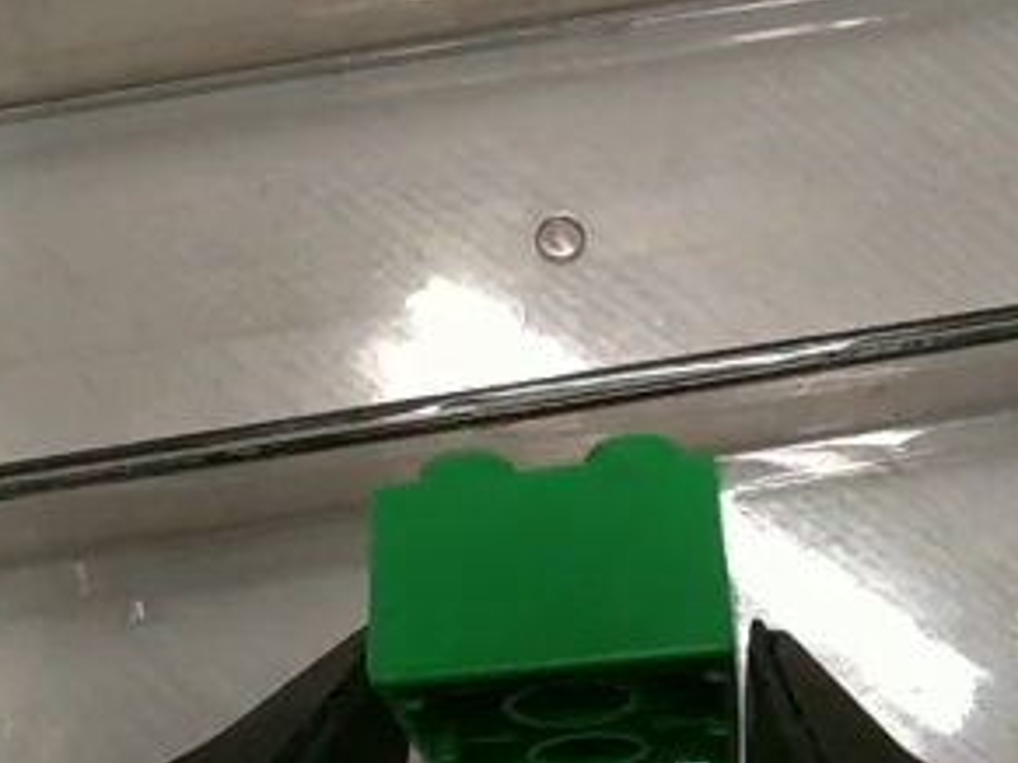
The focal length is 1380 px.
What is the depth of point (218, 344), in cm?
23.2
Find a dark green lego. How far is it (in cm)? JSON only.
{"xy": [550, 579], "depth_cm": 12.6}
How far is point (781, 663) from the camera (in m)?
0.133
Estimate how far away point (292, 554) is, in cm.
22.7
